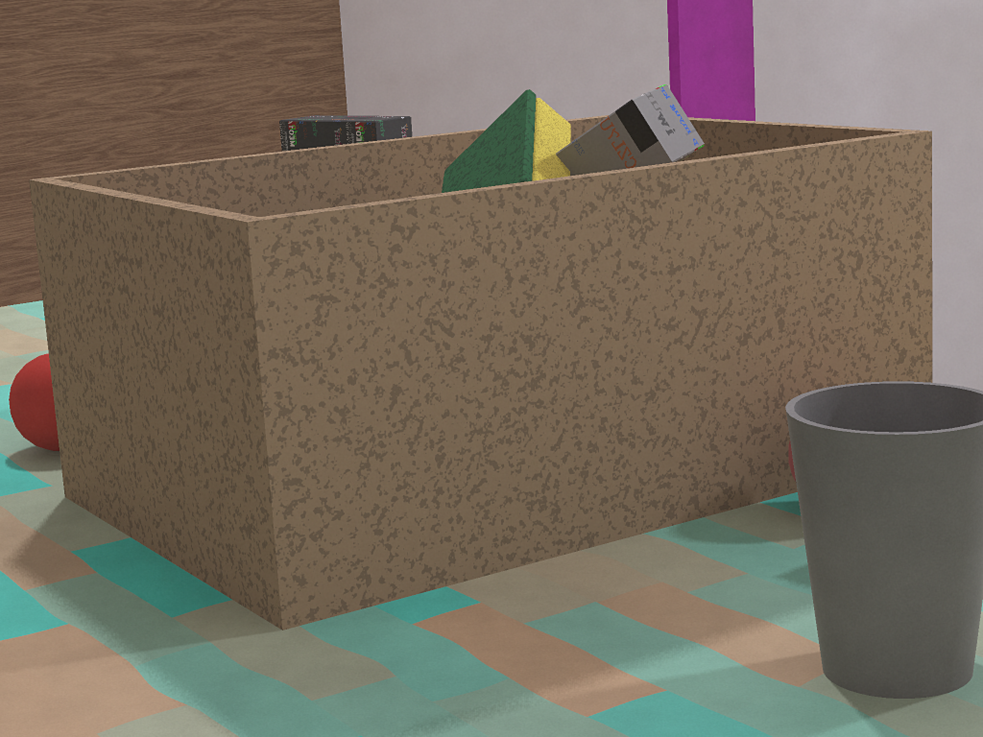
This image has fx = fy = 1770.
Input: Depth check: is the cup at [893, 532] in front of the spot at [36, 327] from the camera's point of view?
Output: Yes
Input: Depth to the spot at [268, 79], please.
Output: 194.3 inches
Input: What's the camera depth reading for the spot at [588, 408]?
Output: 31.5 inches
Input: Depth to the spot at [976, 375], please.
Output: 165.4 inches
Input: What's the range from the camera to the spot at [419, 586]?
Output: 30.1 inches
